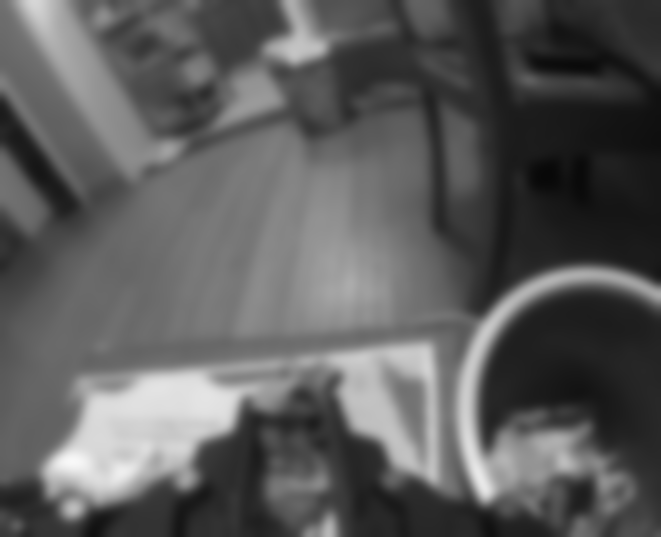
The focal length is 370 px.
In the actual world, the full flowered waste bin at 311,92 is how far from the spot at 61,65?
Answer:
1300 mm
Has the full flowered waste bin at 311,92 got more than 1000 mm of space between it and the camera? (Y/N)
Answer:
Y
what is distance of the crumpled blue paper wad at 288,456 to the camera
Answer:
100 mm
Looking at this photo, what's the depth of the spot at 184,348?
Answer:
414 mm
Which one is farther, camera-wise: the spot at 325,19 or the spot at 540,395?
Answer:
the spot at 325,19
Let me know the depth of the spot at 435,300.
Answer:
655 mm
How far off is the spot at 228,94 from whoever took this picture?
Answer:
2359 mm
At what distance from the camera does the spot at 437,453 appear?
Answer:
252 mm
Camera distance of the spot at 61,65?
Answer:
1283 mm
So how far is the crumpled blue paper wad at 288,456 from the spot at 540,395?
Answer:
388 mm
